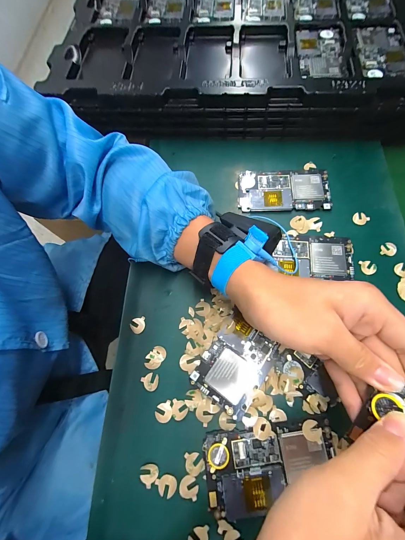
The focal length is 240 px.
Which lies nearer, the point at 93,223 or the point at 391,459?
the point at 391,459

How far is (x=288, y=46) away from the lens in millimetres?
342

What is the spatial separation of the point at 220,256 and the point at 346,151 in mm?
293

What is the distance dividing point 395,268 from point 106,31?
21.84 inches

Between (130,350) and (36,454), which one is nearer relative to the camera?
(130,350)

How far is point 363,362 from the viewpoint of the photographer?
0.546 feet

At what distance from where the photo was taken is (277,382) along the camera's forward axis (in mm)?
253

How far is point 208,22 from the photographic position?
15.04 inches

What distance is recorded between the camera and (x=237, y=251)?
0.220 metres

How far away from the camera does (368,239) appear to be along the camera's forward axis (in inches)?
11.57

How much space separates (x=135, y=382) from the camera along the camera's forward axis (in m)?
0.274

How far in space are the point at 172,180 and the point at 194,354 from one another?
190mm

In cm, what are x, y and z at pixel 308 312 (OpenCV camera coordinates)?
(7.8, 3.0, 16.7)

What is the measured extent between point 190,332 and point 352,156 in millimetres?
349

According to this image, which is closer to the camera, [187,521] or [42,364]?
[187,521]

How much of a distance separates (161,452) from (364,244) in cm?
33.0

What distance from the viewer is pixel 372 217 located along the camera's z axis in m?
0.302

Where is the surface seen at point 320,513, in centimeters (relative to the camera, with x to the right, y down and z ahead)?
(6.1, 12.2, 12.1)

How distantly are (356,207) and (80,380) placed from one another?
48.4 cm

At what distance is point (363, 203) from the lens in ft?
1.013

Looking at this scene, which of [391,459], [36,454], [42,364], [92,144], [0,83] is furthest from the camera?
[36,454]

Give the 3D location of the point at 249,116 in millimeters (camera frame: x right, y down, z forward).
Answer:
(72, -226, 338)

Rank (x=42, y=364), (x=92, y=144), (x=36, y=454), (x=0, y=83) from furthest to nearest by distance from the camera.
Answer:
(x=36, y=454) > (x=42, y=364) > (x=92, y=144) > (x=0, y=83)
